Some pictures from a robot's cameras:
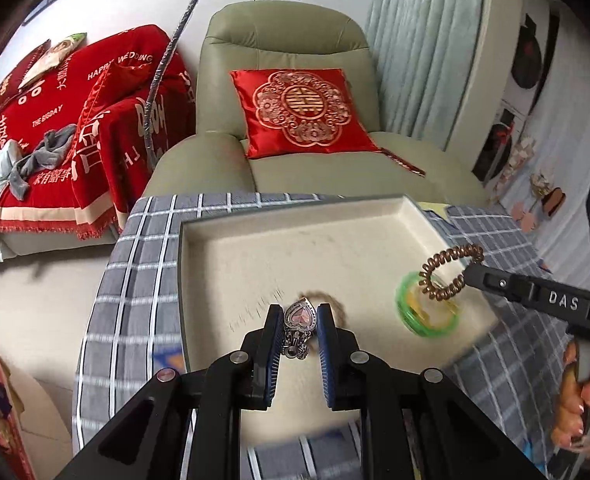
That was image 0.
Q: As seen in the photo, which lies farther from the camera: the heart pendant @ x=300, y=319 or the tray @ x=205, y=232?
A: The tray.
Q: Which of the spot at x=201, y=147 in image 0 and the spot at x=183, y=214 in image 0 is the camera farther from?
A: The spot at x=201, y=147 in image 0.
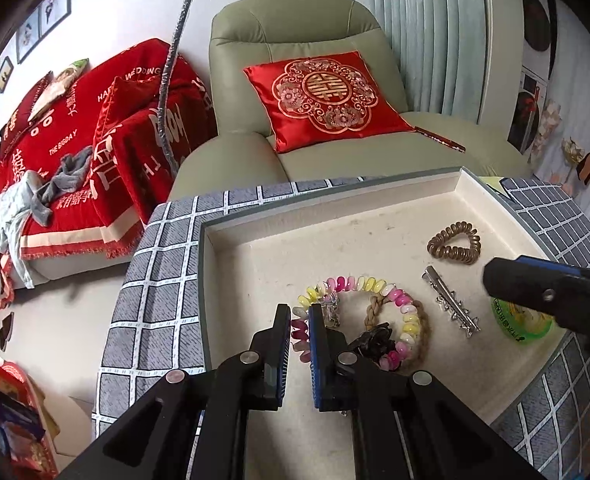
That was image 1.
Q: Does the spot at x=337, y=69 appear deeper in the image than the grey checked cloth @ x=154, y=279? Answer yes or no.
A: Yes.
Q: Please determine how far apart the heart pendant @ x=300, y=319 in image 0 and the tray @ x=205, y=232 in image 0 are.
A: 16.4 centimetres.
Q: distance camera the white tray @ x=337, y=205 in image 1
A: 21.4 centimetres.
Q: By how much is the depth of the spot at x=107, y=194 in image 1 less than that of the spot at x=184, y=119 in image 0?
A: 47.9 centimetres.
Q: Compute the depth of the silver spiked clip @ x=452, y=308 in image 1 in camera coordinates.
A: 14.1 centimetres.
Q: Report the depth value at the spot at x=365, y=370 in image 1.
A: 7.0 centimetres.
